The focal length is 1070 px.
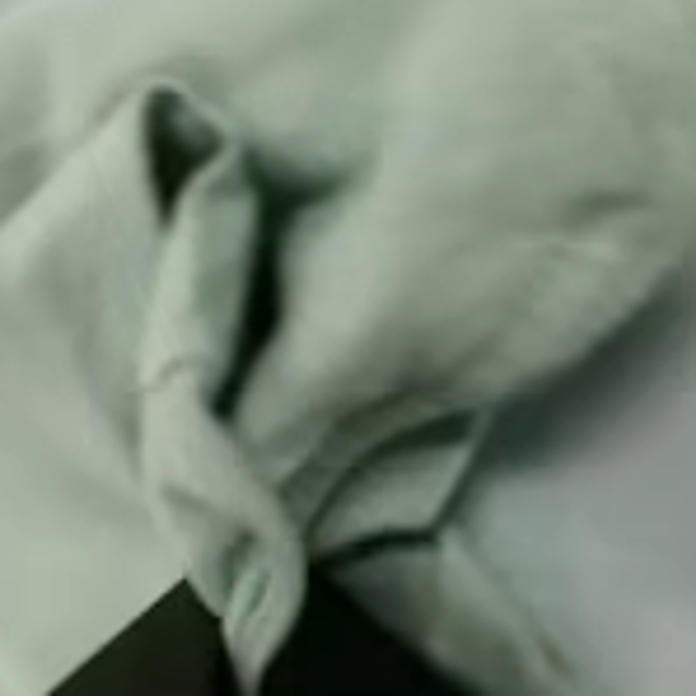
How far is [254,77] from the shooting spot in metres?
0.168

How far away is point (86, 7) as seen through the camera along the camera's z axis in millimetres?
185

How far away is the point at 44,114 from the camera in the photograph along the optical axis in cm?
18.9

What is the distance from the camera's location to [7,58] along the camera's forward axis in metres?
0.191

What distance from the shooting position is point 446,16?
160 millimetres

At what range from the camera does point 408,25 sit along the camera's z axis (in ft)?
0.532

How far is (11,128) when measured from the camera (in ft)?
0.632

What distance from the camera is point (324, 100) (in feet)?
0.542

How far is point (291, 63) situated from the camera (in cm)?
16.7
